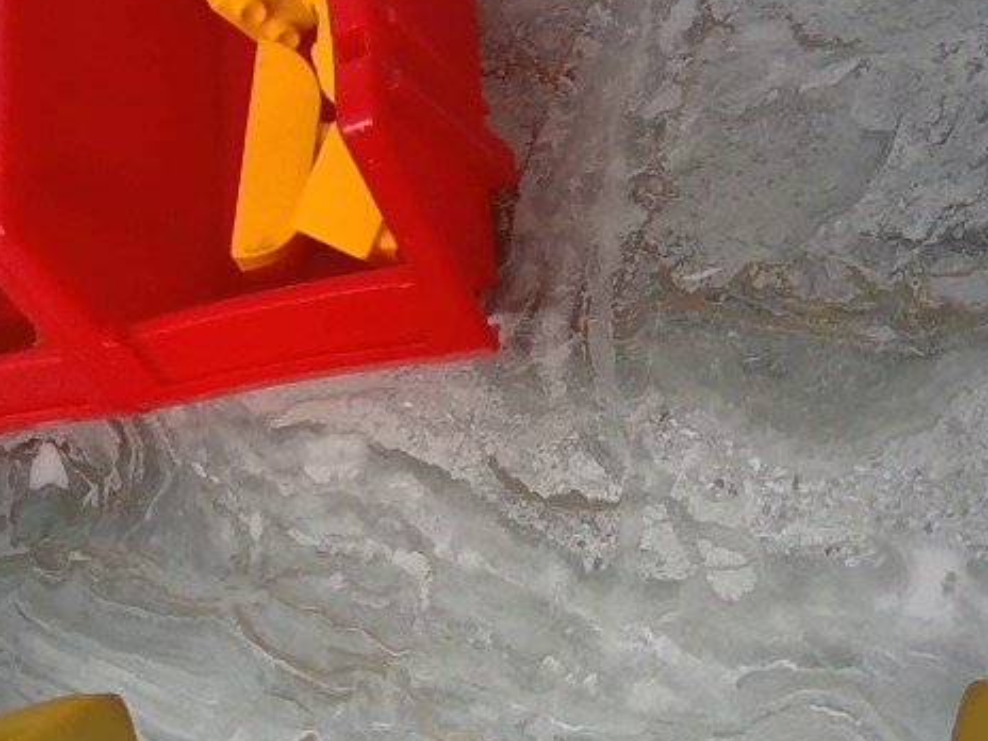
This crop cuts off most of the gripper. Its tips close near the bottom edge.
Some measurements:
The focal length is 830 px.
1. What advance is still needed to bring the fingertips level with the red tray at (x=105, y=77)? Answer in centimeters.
About 19.2 cm
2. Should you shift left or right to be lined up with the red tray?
Left
